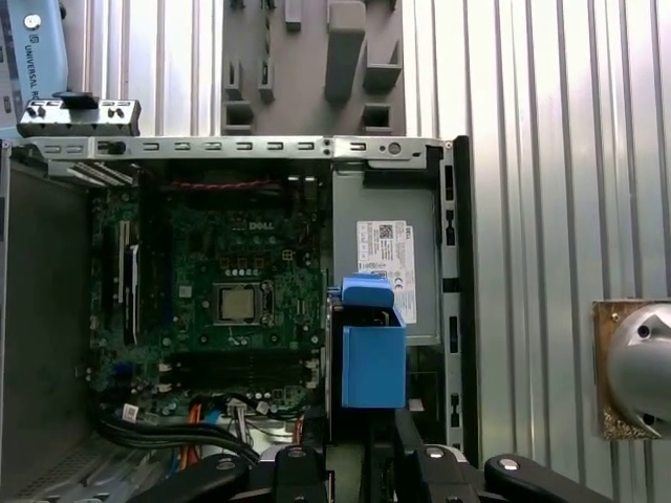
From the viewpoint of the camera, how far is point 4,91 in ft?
1.405

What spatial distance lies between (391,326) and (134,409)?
31.9 cm

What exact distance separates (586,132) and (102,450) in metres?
0.632

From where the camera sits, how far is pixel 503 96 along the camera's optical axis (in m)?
0.489

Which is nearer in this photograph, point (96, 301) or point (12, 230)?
point (12, 230)

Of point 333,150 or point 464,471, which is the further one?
point 333,150

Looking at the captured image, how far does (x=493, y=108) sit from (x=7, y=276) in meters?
0.504

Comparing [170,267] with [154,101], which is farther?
[154,101]

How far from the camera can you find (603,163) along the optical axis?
19.28 inches

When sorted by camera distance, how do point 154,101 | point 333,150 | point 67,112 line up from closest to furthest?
1. point 333,150
2. point 67,112
3. point 154,101

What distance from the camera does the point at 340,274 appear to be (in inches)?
12.18

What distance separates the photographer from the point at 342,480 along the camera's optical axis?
137mm

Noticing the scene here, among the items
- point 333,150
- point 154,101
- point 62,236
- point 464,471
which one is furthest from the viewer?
point 154,101

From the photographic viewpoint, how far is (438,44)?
0.490m

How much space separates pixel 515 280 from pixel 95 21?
565mm

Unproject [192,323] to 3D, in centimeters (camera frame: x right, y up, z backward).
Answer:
(-15.2, -7.1, -43.7)

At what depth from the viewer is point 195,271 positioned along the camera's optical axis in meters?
0.441

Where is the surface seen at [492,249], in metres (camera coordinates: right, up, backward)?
(0.180, 0.007, -0.478)

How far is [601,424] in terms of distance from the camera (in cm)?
47.0

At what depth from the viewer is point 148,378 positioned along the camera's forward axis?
1.412 feet

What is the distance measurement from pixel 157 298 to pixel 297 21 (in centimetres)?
33.7

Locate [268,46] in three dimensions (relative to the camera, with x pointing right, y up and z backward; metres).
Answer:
(-0.076, 0.238, -0.467)

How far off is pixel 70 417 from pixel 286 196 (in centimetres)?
30.3
